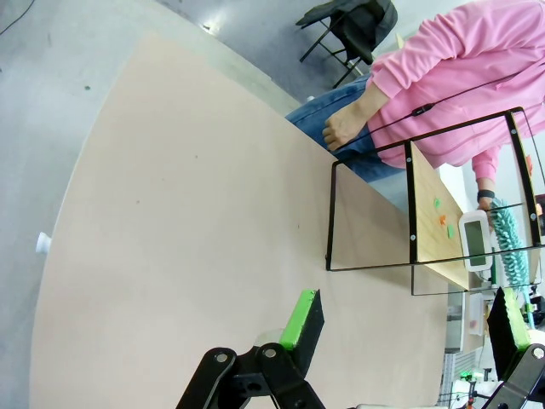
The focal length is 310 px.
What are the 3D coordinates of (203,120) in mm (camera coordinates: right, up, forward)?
(-112, 148, 431)

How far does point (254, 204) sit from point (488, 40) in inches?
23.41

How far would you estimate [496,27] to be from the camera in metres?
0.427

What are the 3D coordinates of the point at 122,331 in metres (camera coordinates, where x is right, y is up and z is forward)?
(-0.173, -0.123, 0.295)

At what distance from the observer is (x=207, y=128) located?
0.434m

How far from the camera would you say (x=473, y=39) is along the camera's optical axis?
1.553ft

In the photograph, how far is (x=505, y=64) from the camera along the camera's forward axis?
485 mm

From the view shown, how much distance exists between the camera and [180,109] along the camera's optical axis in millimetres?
407

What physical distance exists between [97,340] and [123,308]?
51 mm

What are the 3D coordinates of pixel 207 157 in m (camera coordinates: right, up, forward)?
(-0.102, 0.090, 0.425)

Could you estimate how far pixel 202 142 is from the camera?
1.389 ft

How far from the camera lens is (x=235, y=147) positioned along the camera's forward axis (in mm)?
465

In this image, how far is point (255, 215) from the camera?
1.531ft

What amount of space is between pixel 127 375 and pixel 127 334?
0.047 m

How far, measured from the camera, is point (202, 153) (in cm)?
42.1
